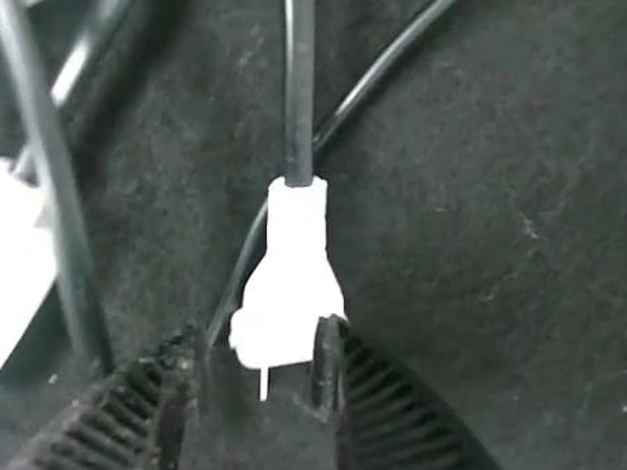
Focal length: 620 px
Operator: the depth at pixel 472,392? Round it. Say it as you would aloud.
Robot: fourteen centimetres
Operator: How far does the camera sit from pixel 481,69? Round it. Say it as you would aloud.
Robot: twelve centimetres
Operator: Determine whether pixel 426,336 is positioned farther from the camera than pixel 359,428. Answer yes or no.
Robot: yes
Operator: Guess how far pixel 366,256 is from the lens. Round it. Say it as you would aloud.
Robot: thirteen centimetres
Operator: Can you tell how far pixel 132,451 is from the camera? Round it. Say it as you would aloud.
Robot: nine centimetres
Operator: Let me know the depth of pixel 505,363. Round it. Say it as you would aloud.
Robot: fourteen centimetres
